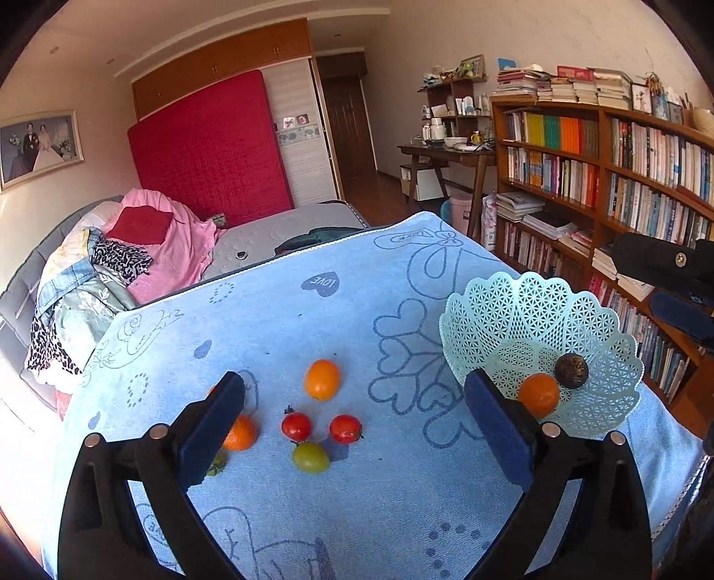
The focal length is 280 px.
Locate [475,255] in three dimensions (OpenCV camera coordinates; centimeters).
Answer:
(20.4, -6.5, 42.8)

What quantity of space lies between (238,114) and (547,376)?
322.3 cm

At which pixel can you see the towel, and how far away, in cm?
(277,312), 39.8 cm

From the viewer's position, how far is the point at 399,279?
0.406 metres

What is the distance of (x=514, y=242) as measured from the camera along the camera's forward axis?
1633 mm

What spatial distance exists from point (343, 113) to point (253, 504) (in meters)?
5.747

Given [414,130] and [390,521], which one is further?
[414,130]

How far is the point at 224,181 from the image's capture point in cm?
259.6

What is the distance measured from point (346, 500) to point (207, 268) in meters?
1.643

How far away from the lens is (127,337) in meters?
0.402

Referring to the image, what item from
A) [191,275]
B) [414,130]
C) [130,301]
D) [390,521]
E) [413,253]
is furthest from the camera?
[414,130]

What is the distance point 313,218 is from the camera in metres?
1.909

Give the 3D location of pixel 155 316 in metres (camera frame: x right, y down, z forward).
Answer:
(-0.406, 0.044, 0.453)

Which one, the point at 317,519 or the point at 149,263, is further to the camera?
the point at 149,263

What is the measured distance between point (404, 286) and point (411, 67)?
3440mm

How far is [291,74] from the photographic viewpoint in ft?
7.921

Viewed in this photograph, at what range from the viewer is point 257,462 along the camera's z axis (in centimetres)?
21.0

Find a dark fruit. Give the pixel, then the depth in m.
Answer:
(571, 369), 0.192 m

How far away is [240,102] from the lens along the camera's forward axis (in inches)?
87.53
